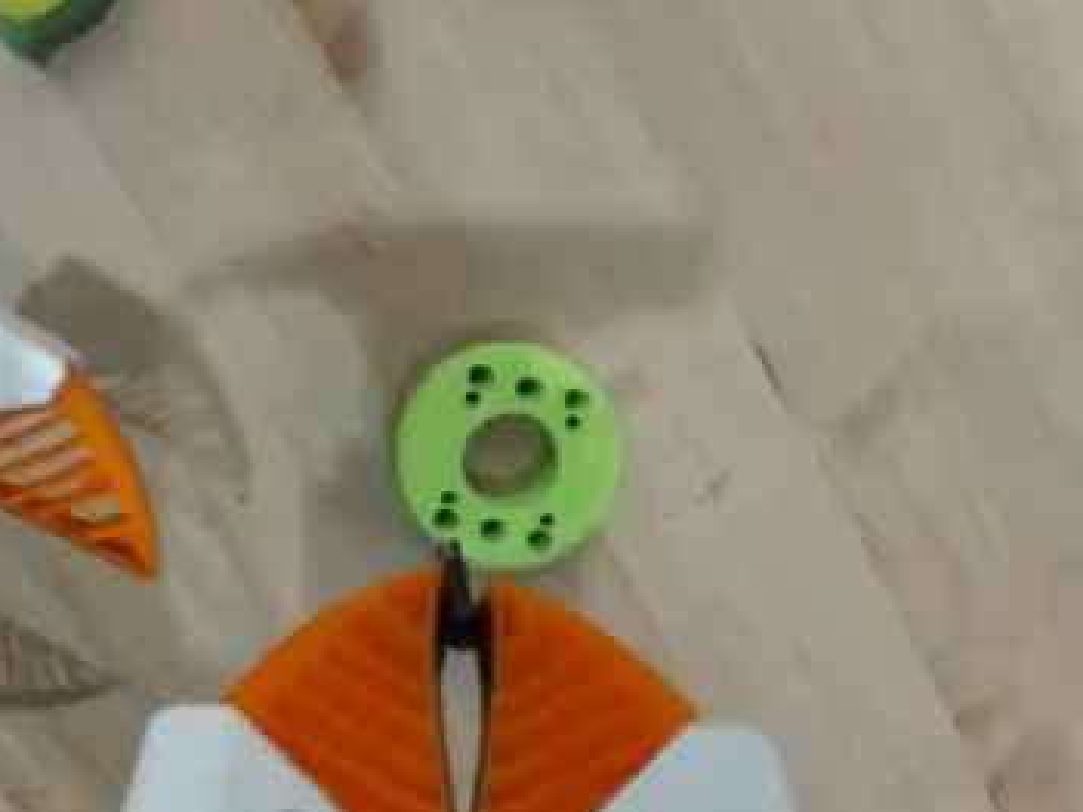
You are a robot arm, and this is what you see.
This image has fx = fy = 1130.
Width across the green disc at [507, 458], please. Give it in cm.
9.1 cm

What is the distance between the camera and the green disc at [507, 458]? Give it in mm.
454 mm

